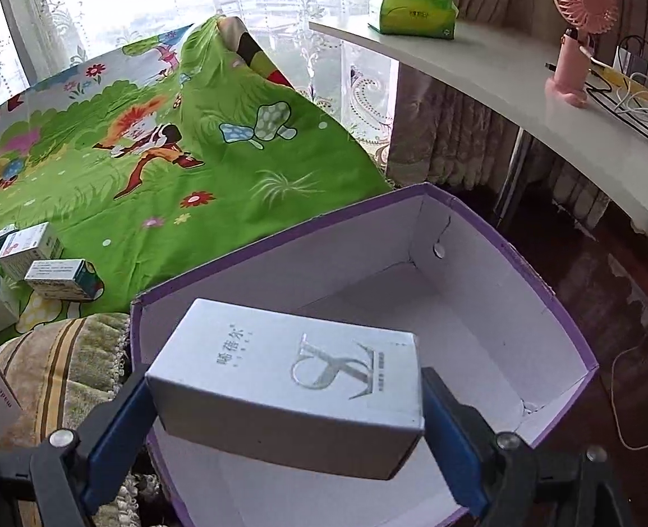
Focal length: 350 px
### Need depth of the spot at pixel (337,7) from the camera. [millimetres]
657 millimetres

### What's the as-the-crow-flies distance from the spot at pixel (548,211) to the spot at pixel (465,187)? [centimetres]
54.3 centimetres

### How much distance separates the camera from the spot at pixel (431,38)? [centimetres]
46.3 centimetres

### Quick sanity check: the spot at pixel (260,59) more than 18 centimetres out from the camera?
yes

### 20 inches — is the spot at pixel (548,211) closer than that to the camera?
no

